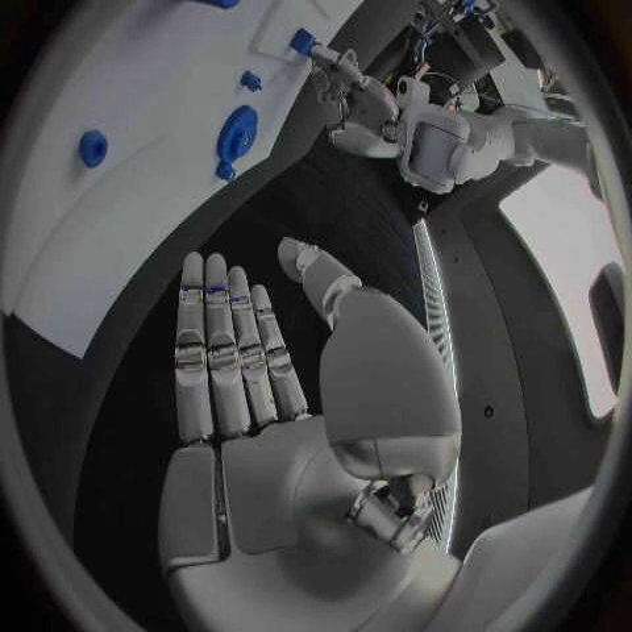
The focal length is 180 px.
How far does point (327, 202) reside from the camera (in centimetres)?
122.3

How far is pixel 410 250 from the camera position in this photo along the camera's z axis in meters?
2.100

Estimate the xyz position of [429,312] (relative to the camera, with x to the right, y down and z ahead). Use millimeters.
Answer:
(1345, -26, 1741)

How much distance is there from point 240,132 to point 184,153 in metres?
0.068

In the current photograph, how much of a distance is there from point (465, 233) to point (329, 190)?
1.692 m

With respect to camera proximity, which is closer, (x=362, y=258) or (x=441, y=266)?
(x=362, y=258)

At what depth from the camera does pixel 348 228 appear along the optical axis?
1.298m

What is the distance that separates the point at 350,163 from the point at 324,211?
101.5 cm

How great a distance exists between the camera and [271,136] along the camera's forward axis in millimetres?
252

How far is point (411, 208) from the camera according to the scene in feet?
8.014

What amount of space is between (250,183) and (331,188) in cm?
116.4

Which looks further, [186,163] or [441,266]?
[441,266]

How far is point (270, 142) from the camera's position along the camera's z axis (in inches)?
10.50

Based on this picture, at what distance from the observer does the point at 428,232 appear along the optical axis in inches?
86.73

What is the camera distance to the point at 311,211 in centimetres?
108.9

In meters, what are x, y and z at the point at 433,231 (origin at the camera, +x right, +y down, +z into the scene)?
(1.780, -0.985, 2.094)

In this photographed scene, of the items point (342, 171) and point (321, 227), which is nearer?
point (321, 227)
